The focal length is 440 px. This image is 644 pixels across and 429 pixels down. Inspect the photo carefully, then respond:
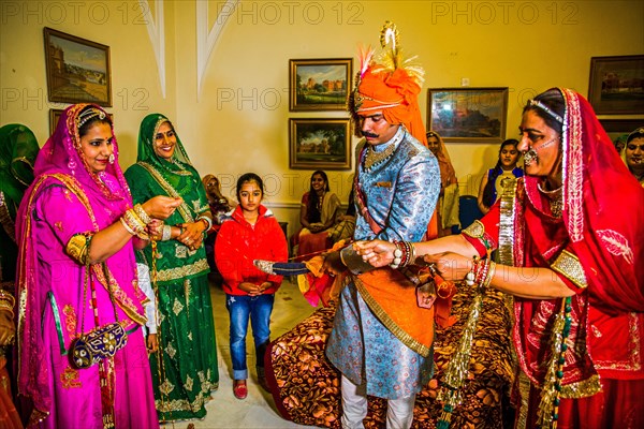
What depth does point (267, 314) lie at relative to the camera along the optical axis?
3293mm

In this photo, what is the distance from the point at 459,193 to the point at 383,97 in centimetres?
492

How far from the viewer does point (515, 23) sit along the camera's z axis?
20.1 ft

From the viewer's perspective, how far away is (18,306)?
1.92 meters

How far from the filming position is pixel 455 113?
21.0ft

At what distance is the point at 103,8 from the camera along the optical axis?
4680mm

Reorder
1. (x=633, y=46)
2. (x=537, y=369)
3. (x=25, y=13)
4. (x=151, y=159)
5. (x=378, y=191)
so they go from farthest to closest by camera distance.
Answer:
(x=633, y=46) > (x=25, y=13) > (x=151, y=159) > (x=378, y=191) > (x=537, y=369)

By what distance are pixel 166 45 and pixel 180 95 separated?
0.75m

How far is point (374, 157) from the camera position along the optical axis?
2.13m

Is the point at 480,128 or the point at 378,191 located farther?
the point at 480,128

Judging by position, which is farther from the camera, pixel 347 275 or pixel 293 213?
pixel 293 213

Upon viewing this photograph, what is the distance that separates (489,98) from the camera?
6.28m

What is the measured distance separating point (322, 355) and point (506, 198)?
1.55m

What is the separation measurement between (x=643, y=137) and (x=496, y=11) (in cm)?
346

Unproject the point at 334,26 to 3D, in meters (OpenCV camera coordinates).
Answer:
(0.18, -2.76, 6.46)

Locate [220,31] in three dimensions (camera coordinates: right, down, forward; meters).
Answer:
(-1.54, -2.78, 6.68)

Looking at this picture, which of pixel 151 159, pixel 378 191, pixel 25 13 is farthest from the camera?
pixel 25 13

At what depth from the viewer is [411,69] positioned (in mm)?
2184

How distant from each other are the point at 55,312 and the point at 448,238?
1750 mm

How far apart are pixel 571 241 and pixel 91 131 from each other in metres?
2.04

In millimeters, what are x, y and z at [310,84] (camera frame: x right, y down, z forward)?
(-169, -1953, 6598)

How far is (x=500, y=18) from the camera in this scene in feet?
20.1

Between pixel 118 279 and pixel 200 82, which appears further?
pixel 200 82
